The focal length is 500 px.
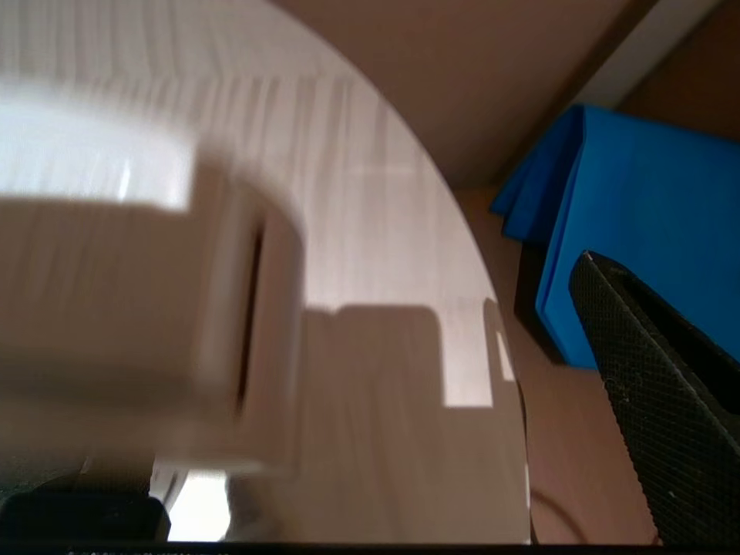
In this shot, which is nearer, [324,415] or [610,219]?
[324,415]

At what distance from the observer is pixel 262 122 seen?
0.800 ft

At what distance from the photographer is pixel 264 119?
24.5 cm

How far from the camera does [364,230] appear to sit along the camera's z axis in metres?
0.23

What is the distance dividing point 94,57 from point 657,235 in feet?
1.56

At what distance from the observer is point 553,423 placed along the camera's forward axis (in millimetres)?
517

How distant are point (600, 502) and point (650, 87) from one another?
416mm

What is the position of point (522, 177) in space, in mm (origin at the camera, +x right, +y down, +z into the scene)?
(168, -112, 562)

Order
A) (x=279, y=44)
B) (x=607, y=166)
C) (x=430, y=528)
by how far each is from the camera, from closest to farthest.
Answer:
1. (x=430, y=528)
2. (x=279, y=44)
3. (x=607, y=166)

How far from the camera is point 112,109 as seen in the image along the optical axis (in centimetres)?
23.1

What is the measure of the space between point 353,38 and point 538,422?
0.41 meters

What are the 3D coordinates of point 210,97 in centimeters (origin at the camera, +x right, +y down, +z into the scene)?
(-8.0, -8.9, 24.3)

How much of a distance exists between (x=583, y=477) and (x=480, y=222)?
11.58 inches

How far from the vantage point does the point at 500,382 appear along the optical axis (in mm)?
218

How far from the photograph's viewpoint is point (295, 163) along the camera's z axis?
0.24m

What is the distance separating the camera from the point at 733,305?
510 millimetres

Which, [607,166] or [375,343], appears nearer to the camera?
[375,343]

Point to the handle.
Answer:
(86, 309)
